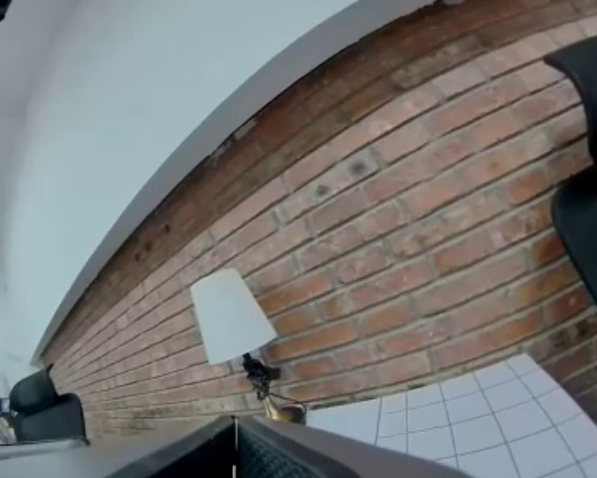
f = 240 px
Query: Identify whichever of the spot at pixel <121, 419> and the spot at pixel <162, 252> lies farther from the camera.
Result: spot at pixel <121, 419>
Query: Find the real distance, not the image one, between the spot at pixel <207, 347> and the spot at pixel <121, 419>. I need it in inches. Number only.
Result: 43.0
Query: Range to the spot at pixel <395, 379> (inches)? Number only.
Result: 18.3
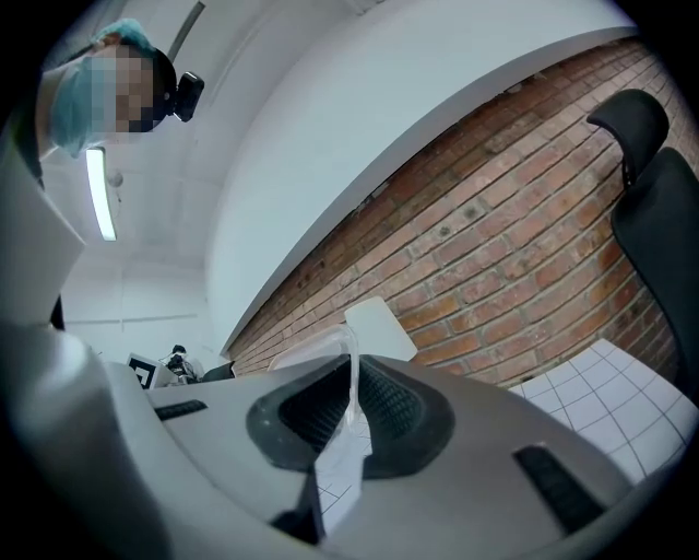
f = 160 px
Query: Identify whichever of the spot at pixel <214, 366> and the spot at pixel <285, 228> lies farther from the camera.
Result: spot at pixel <214, 366>
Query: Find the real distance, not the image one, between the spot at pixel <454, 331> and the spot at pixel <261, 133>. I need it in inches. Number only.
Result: 65.1
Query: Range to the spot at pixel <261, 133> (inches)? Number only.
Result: 36.3
